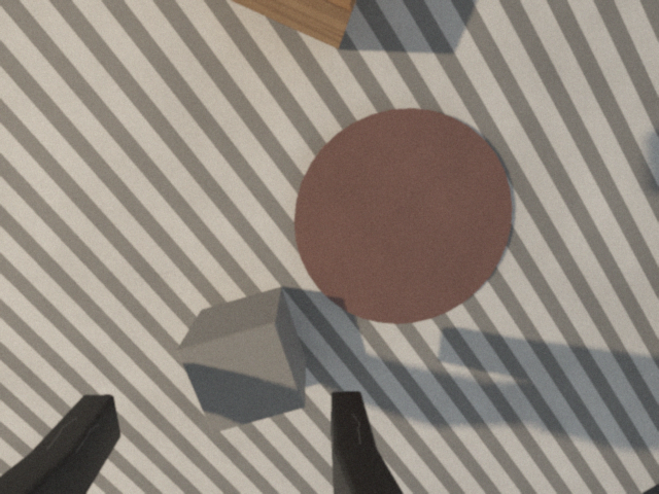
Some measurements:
Input: If I'm looking through this camera, how far away is the cube at (245, 360) in cm?
Output: about 16.0 cm
Input: Which is nearer to the camera, would you say: the surface at (6, 71) or the surface at (133, 367)?
Output: the surface at (6, 71)
Input: Using depth, how far is the coaster at (403, 215) from the cube at (245, 360) in cm?
Output: about 8.9 cm
Input: For the log: distance between the surface at (332, 40) and the surface at (133, 367) in cm?
Output: about 17.1 cm
Input: Quick check: how far is the surface at (6, 71) from the surface at (163, 275) in cm?
Output: about 10.0 cm
Input: distance camera the coaster at (403, 215)
Use cm.
Output: about 18.4 cm
Input: Checking: how far is the surface at (322, 433) from my camera right now in cm?
Output: about 21.6 cm
